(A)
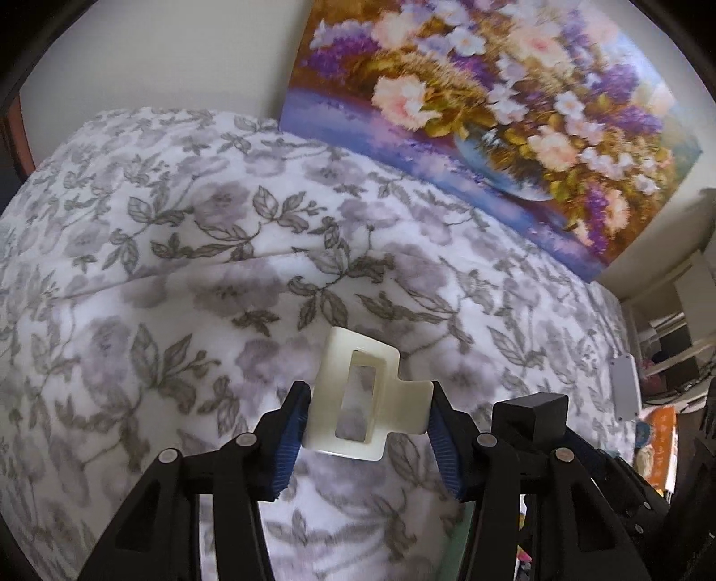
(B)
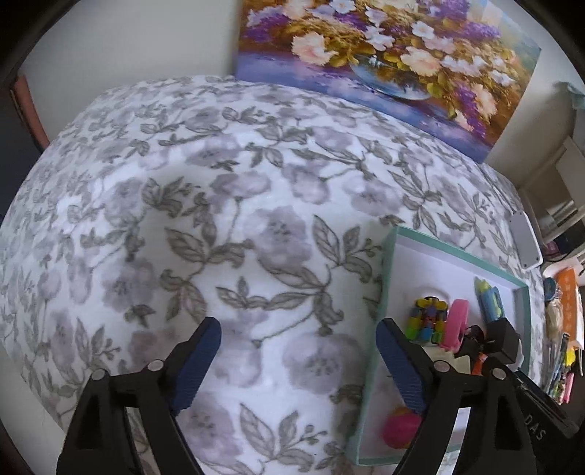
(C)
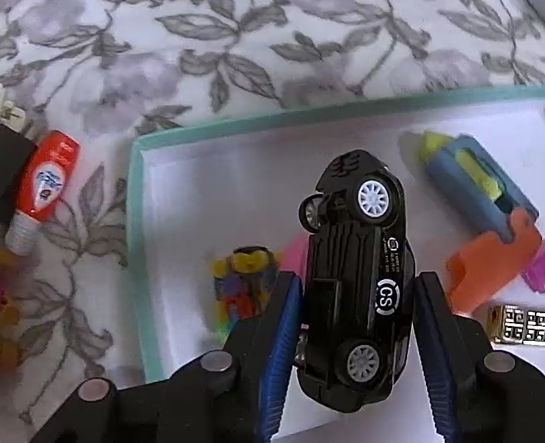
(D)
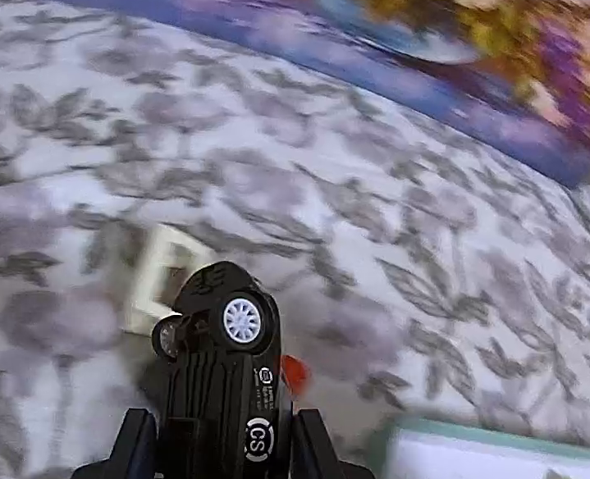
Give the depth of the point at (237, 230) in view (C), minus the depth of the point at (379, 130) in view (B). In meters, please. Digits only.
-0.101

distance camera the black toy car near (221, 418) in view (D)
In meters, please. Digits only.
0.097

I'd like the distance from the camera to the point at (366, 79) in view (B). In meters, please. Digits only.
0.307

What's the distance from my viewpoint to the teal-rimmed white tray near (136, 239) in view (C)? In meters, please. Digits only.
0.197

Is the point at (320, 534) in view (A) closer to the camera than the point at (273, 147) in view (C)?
Yep

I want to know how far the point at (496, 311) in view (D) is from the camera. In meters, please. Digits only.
0.353

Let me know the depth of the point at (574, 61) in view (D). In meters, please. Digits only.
0.406

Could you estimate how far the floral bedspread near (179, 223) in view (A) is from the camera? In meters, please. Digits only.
0.210

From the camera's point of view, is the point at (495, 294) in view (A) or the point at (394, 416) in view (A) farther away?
point at (495, 294) in view (A)

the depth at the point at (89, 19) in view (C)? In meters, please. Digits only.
0.266

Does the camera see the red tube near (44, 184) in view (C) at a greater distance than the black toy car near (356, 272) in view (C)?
Yep

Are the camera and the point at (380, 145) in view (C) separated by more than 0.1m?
Yep

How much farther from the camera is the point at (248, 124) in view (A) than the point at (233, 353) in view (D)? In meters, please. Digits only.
0.194

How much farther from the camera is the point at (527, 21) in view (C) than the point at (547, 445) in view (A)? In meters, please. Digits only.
0.146

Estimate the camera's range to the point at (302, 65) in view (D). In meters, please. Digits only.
0.431

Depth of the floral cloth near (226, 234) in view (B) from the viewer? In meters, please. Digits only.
0.213

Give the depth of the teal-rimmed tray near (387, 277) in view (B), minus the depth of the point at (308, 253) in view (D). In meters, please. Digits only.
-0.127

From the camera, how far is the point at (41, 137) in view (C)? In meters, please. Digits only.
0.241

